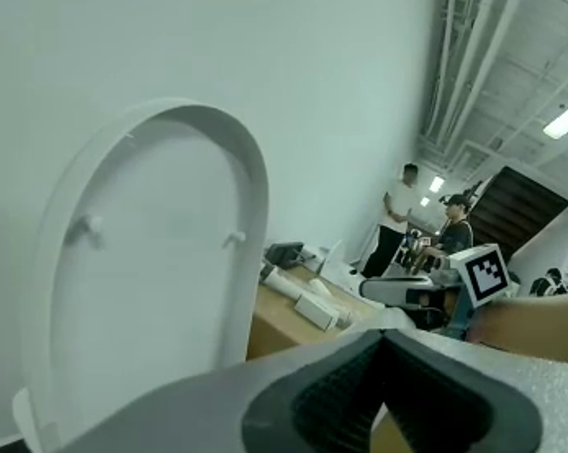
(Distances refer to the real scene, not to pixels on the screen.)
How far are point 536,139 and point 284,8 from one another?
10.144 feet

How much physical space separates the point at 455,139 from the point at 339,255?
2599 millimetres

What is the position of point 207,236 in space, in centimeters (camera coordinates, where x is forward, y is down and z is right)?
(41.2, 1.6, -12.2)

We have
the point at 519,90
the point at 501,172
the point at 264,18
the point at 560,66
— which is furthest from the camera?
the point at 501,172

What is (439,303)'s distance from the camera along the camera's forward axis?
0.858ft

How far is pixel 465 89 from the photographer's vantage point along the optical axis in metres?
1.709

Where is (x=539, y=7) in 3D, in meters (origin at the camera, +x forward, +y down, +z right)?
(0.706, -1.555, 1.562)

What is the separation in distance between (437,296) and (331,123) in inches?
37.09

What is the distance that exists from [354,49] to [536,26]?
5.400 ft

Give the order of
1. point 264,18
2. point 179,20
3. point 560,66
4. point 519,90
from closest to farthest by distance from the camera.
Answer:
point 179,20, point 264,18, point 560,66, point 519,90

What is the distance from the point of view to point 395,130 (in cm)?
183.4

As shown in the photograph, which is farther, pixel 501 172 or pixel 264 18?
pixel 501 172

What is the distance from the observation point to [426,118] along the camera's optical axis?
8.328 ft

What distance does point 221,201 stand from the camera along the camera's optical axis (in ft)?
1.368

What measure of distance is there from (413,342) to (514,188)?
13.155 ft

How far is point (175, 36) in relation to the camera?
1.312ft

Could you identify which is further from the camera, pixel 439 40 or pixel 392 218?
pixel 392 218

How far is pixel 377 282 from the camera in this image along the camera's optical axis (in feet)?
0.997

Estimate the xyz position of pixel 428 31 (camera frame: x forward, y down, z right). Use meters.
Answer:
(1.239, -1.394, 0.894)

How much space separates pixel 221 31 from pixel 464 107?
2.517 metres

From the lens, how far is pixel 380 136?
1.622 metres

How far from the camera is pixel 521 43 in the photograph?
3.443ft
